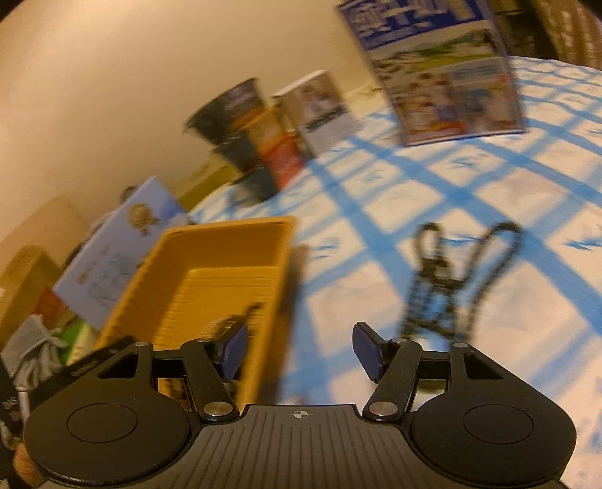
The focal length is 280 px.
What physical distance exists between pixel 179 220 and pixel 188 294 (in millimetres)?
161

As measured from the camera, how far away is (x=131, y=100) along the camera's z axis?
0.930 metres

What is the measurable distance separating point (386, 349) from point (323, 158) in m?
0.583

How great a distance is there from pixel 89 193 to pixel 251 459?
1.549m

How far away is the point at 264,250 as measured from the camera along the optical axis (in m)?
0.377

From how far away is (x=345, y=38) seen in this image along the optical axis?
930 millimetres

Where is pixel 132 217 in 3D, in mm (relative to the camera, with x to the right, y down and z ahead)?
(-283, -71, 410)

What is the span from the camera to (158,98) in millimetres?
955

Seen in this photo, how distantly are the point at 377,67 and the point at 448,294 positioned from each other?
36.5cm

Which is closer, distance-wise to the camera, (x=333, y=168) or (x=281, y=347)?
(x=281, y=347)

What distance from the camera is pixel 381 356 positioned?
0.304ft

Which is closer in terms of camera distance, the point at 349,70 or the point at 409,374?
the point at 409,374

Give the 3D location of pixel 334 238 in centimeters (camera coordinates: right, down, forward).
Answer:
(4.5, -2.8, 36.6)

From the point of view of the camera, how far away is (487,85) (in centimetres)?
28.2

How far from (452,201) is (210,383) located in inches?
12.43

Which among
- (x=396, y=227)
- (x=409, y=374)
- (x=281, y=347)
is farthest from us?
(x=396, y=227)

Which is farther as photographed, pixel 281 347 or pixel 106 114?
pixel 106 114

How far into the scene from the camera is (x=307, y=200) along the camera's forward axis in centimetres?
49.0

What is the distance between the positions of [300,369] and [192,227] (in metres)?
0.259

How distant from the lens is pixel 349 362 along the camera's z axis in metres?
0.222

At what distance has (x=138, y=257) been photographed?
16.50 inches

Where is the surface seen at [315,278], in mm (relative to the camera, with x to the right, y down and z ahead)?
(17, 21, 327)

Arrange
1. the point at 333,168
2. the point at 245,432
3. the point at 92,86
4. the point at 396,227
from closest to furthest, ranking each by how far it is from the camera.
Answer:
the point at 245,432 < the point at 396,227 < the point at 333,168 < the point at 92,86
